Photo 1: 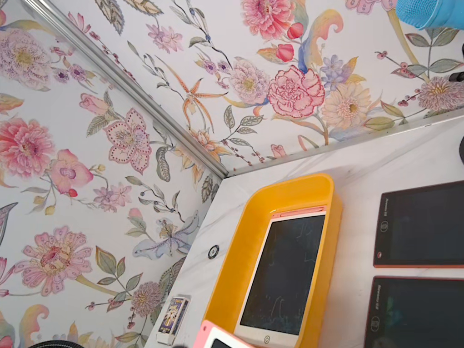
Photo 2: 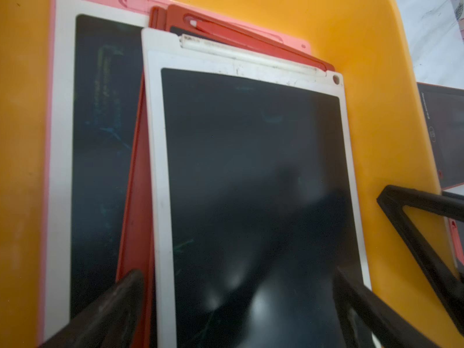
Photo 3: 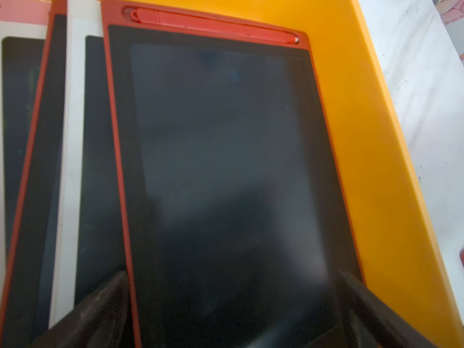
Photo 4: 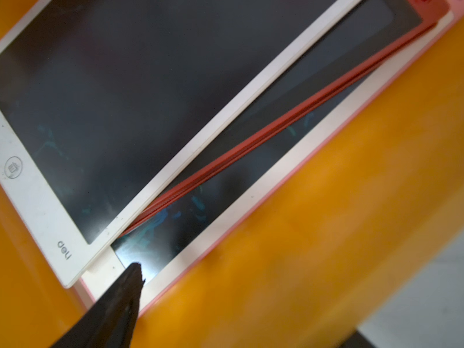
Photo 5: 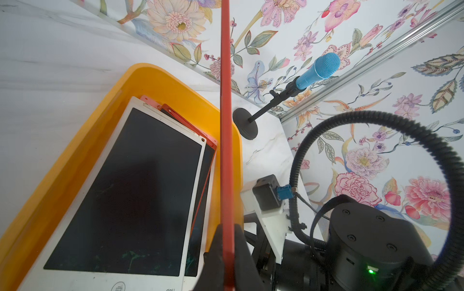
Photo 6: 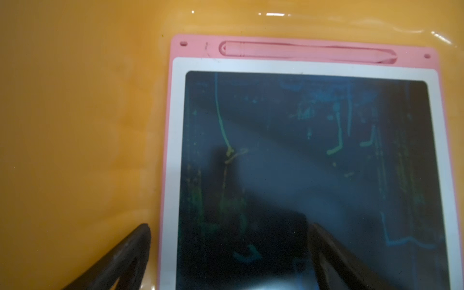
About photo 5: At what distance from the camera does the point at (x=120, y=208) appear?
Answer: About 0.195 m
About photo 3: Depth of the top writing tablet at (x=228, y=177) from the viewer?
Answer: About 0.124 m
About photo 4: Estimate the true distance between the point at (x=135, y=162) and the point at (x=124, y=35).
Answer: About 0.070 m
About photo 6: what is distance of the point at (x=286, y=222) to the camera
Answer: About 0.093 m
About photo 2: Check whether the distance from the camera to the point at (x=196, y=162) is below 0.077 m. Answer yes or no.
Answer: No
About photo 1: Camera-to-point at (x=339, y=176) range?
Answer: About 0.675 m
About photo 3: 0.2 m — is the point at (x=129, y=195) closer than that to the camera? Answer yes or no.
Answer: Yes
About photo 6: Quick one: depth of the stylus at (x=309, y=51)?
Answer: About 0.110 m
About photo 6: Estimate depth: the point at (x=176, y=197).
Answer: About 0.092 m
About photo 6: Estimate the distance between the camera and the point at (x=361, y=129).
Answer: About 0.104 m
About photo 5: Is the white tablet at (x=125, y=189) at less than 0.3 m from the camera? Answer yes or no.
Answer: Yes
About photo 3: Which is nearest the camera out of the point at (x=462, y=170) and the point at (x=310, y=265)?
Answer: The point at (x=310, y=265)
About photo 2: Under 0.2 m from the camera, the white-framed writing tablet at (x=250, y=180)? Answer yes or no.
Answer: Yes
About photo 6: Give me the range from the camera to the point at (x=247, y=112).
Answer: About 0.100 m
